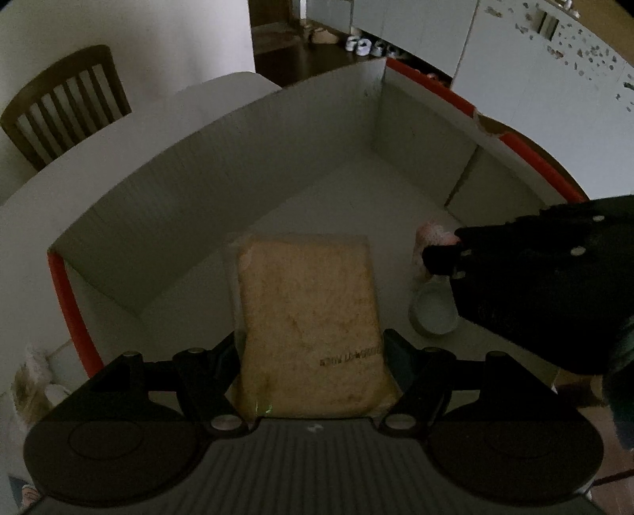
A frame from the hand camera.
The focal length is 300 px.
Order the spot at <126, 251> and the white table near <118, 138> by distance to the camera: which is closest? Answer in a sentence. The spot at <126, 251> sits closer.
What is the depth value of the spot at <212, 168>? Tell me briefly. Approximately 0.173 m.
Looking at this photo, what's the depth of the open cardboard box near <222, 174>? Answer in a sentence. It's roughly 0.183 m from the lens.
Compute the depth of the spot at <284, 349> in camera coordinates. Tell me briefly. Close to 0.130 m.
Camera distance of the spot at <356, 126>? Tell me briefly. Close to 0.243 m.
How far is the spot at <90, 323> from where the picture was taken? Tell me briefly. Approximately 0.111 m.
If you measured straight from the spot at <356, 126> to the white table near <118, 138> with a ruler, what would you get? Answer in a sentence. My estimate is 0.304 m.
